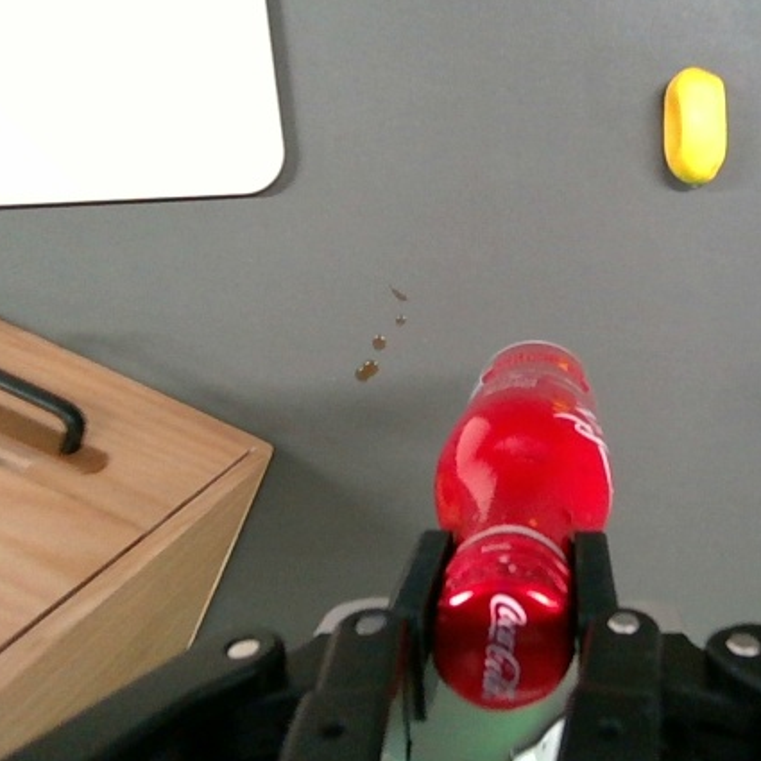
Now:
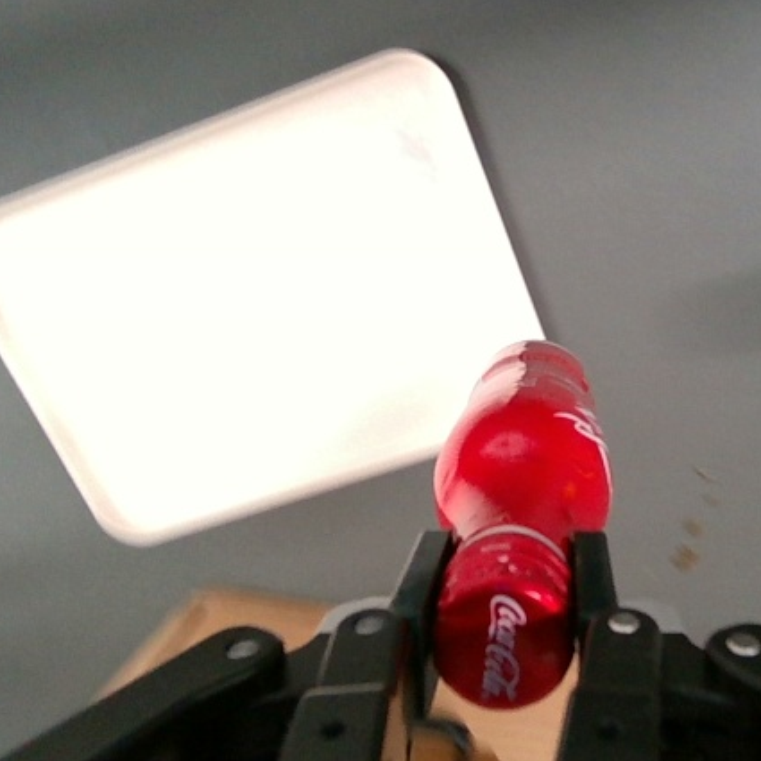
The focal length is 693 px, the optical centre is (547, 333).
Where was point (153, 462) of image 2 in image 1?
out of view
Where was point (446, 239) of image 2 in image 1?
[215, 8]
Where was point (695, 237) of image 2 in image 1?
[431, 70]
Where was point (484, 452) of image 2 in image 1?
moved
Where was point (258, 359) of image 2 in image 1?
[20, 70]
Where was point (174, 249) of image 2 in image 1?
out of view
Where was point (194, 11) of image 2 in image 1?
out of view
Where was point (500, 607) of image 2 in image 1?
moved
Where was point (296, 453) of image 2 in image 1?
[35, 172]
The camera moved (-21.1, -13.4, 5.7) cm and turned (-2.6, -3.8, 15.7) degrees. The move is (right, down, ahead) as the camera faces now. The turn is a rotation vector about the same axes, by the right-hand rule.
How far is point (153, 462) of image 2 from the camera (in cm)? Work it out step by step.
Same point in image 1: out of view, so can't triangulate
Depth: about 51.8 cm
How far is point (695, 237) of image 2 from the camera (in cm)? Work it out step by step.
Same point in image 1: (431, 70)
Lens distortion: small
Without the rotation = (431, 70) rotated by (2.6, 3.8, -15.7) degrees = (404, 73)
Disparity in x = 404 - 695 = -291 px
Pixels from centre = 404 - 547 = -143 px
Depth = (focal length * move right - pixels from centre * move ahead) / disparity = (693 * (-21.1) - (-143) * 5.7) / (-291) = (-14622.3 - (-815.1)) / (-291) = -13807.2 / (-291) = 47.4 cm
